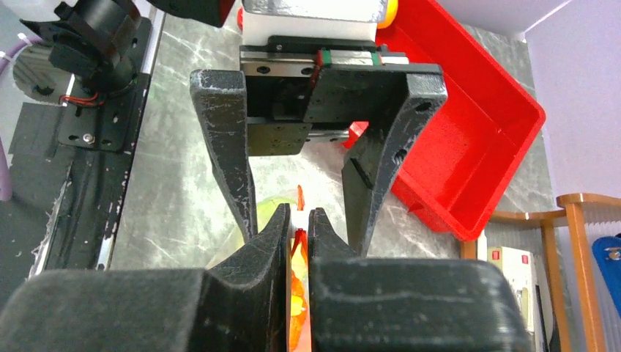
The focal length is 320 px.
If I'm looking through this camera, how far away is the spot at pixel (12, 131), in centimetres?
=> The camera is 36.5 cm from the spot at pixel (12, 131).
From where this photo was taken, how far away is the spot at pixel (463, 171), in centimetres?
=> 53.8 cm from the camera.
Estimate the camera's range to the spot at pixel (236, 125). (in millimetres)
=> 138 mm or so.
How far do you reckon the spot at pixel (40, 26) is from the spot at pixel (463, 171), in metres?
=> Estimated: 0.574 m.
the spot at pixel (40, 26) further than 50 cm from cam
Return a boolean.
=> False
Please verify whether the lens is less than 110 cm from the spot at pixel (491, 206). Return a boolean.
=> True
